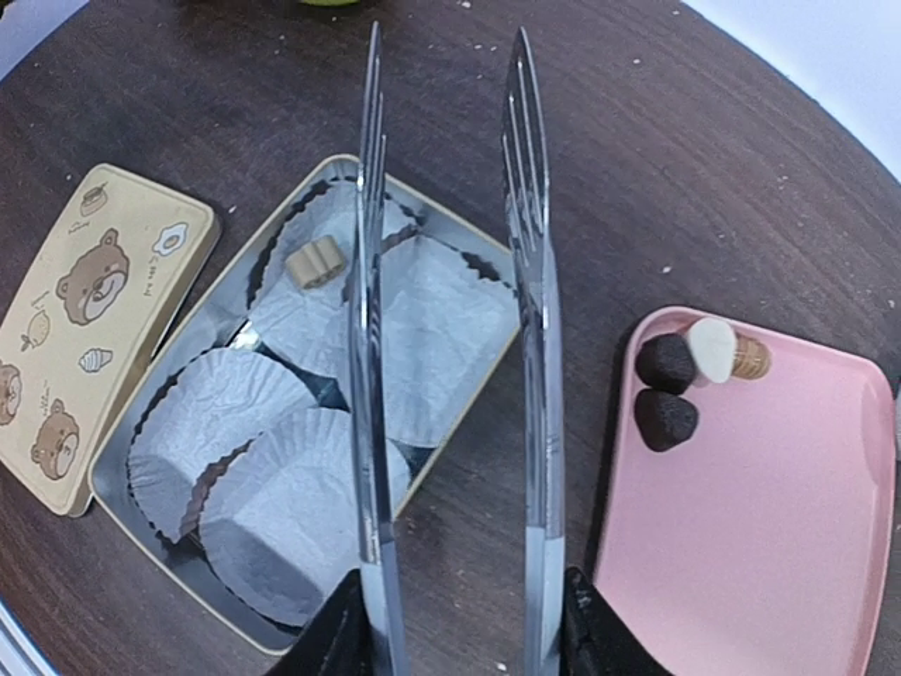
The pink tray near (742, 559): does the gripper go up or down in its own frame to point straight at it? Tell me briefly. It's down in the gripper's frame.
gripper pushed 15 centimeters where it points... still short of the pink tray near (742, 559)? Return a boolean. false
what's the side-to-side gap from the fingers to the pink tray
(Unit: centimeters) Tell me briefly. Estimate: 15.4 centimeters to the right.
